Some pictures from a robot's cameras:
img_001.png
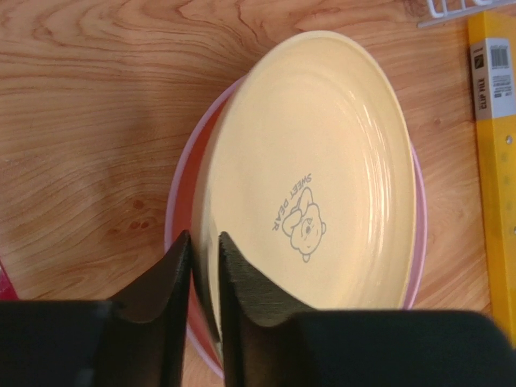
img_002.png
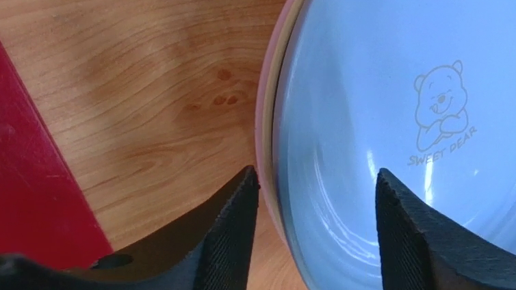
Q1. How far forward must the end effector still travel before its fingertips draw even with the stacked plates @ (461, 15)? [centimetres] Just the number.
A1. 7.9

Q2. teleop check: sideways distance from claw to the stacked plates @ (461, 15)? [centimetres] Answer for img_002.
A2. 6.3 right

